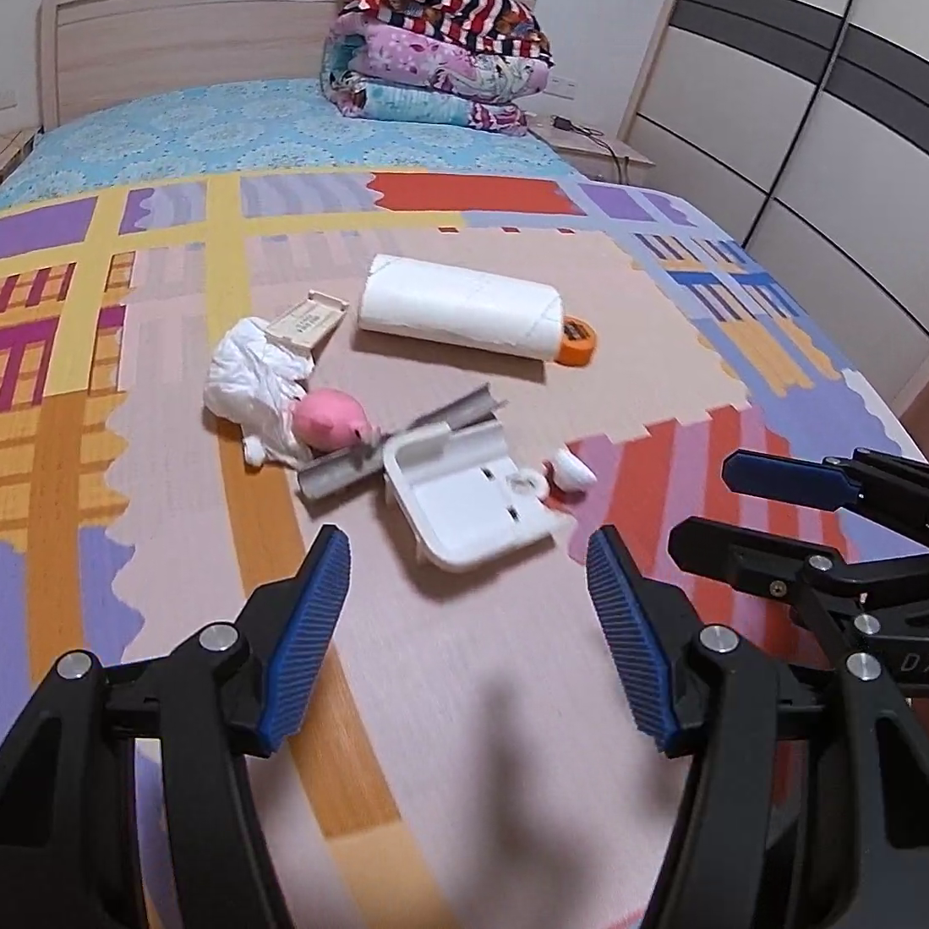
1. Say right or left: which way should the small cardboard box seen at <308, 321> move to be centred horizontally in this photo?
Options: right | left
right
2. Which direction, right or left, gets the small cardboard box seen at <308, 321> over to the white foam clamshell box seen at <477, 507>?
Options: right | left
right
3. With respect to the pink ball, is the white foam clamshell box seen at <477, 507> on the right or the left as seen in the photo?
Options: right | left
right
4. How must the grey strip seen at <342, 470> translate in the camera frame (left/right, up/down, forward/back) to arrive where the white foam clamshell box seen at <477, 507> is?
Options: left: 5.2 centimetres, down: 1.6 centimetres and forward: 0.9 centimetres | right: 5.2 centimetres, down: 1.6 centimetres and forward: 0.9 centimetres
right: 5.2 centimetres, down: 1.6 centimetres and forward: 0.9 centimetres
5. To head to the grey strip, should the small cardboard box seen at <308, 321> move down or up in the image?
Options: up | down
down
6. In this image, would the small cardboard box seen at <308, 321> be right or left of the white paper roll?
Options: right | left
left
